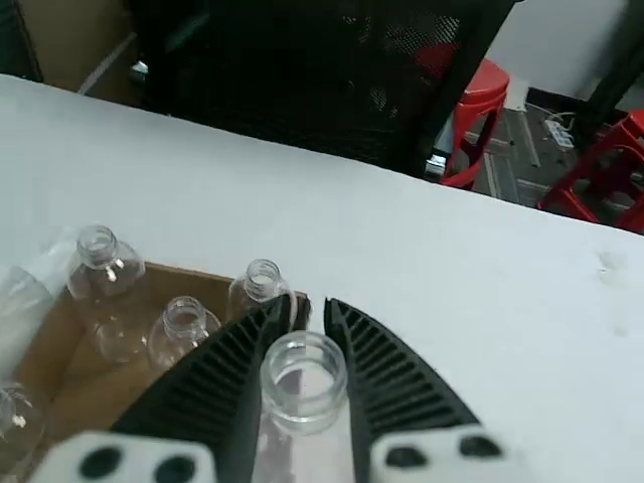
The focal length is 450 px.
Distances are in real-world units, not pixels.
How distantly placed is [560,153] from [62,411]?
2.165 m

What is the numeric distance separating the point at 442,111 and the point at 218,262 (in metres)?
0.377

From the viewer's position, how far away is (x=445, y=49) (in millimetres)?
520

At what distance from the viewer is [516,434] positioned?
0.355 m

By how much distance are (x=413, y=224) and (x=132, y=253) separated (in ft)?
0.951

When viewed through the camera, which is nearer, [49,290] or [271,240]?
[49,290]

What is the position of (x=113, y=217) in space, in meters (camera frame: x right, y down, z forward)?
(-0.193, -0.021, 0.406)

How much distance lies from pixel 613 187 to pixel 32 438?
6.128 ft

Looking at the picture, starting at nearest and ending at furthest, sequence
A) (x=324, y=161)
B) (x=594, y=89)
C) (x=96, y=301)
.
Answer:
(x=96, y=301) < (x=324, y=161) < (x=594, y=89)

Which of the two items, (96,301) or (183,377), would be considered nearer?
(183,377)

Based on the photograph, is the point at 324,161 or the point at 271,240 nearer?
the point at 271,240

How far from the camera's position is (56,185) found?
41.5cm

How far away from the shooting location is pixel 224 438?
85mm

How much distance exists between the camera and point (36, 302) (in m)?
0.324

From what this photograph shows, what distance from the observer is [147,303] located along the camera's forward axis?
1.030 ft

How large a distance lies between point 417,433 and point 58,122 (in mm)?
510

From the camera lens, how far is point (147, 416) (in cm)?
8.6

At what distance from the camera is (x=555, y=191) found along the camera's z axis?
5.348 feet

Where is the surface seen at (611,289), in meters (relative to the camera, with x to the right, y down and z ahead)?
(0.292, 0.049, 0.472)

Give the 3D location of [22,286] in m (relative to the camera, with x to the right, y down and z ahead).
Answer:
(-0.222, 0.032, 0.329)

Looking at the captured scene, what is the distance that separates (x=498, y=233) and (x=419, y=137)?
0.229m

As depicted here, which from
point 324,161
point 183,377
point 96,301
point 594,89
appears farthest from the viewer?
point 594,89

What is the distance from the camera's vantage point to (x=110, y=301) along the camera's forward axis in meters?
0.267
